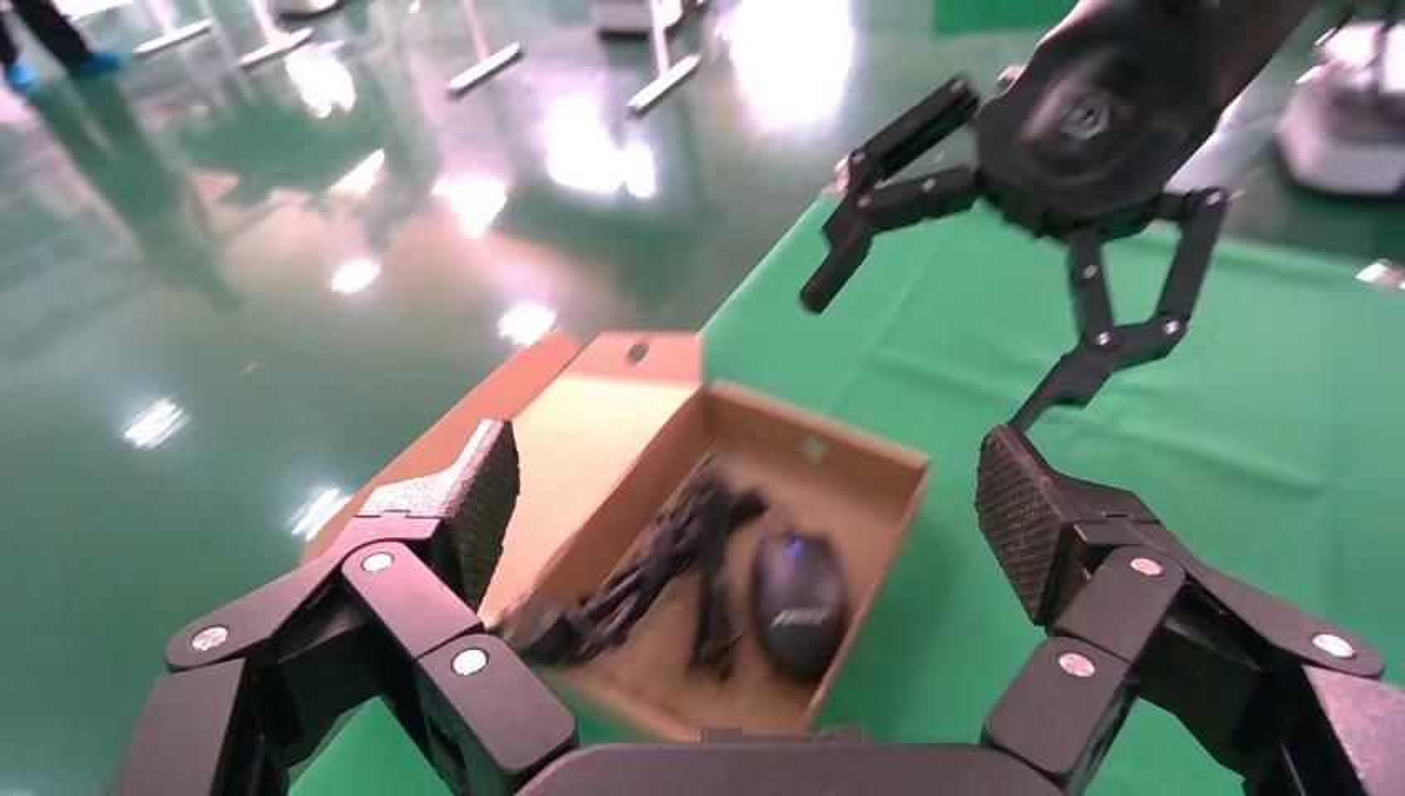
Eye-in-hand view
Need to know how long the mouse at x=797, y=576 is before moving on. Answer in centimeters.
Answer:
9.0 centimeters
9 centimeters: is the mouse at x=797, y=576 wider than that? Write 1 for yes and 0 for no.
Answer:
0
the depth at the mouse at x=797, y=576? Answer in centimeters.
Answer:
45.4 centimeters
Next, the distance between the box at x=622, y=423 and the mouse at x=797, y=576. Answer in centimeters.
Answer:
21.6 centimeters
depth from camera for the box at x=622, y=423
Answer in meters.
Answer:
0.602 meters
